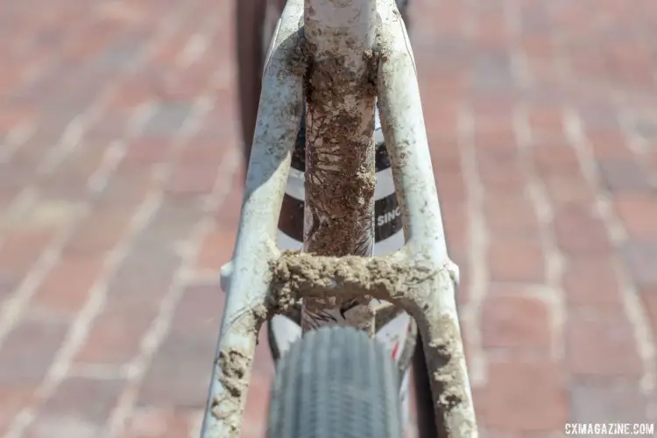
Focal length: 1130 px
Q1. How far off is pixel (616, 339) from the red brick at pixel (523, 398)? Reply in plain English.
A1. The red brick at pixel (523, 398) and pixel (616, 339) sit about 15.0 cm from each other.

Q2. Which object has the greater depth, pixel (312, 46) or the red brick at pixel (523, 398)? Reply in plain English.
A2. Looking at pixel (312, 46) and the red brick at pixel (523, 398), the one further back is the red brick at pixel (523, 398).

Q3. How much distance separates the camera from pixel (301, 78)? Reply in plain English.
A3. The depth of pixel (301, 78) is 72.5 cm.

